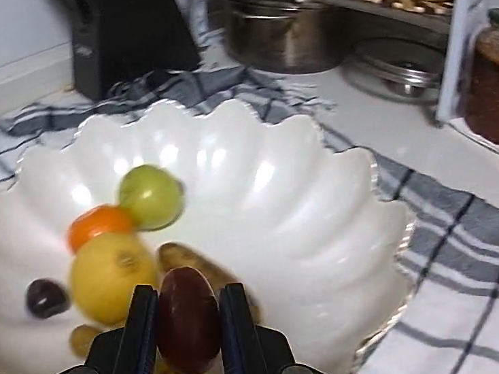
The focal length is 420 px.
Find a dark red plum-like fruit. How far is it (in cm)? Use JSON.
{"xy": [190, 322], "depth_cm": 10.9}
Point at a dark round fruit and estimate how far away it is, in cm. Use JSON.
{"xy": [47, 297], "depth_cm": 25.2}
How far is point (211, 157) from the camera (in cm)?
34.8
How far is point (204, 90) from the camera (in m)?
0.486
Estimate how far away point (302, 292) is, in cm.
26.3
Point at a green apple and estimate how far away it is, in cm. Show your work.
Location: (152, 195)
Opposite edges: (131, 169), (172, 223)
Span in the image = √((172 - 131)² + (223 - 169)²) = 68 px
Physical span ≈ 5.0 cm
Distance from the camera = focal length · physical span / span in the image = 420 · 5.0 / 68 = 30.9 cm
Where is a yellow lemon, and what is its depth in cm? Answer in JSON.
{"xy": [113, 277], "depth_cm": 21.9}
